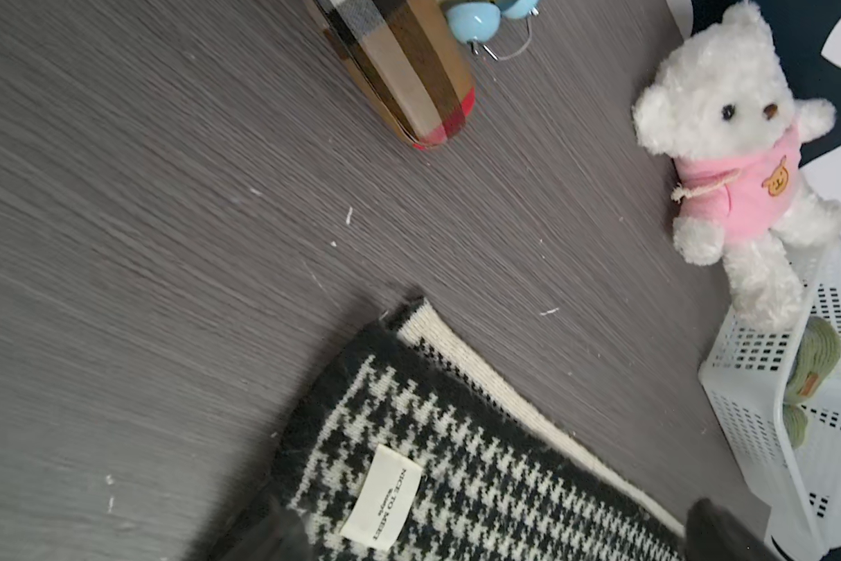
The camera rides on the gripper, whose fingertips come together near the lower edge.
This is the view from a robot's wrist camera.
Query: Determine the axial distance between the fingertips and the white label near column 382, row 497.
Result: 5.4 inches
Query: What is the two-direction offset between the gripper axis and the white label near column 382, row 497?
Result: 2.5 inches to the left, then 6.2 inches down
